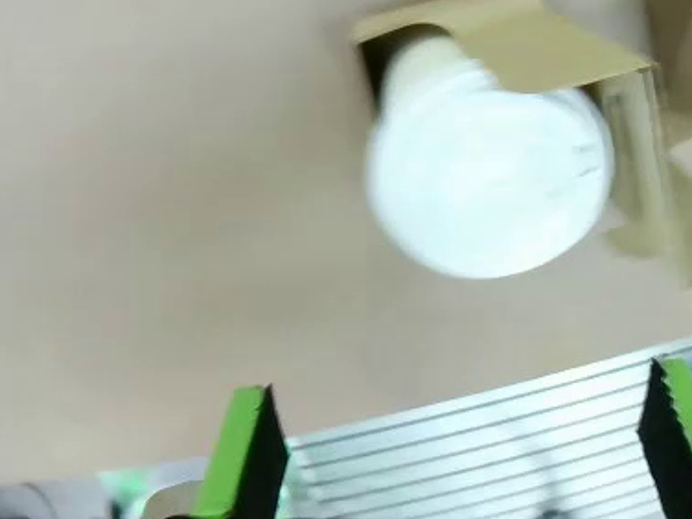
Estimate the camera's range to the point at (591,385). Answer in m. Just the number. 0.679
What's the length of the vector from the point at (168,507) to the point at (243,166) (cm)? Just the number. 32.8
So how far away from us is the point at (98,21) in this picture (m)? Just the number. 0.378
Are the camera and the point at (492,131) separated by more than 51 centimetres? no
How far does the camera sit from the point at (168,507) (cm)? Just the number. 11.1
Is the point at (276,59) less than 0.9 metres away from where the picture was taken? yes
